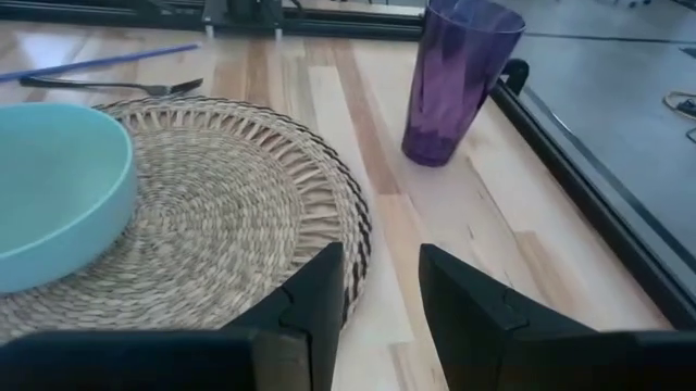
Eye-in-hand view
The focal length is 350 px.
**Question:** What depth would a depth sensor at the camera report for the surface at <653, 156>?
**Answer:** around 204 centimetres

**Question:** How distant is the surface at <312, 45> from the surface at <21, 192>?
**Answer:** around 43 centimetres

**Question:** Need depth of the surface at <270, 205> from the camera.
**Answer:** around 32 centimetres

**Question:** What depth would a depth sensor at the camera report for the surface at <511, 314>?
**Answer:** around 6 centimetres

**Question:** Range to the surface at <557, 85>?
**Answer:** around 253 centimetres

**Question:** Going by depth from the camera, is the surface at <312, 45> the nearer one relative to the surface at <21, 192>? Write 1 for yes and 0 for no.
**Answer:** 0

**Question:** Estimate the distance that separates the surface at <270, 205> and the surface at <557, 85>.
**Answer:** around 284 centimetres

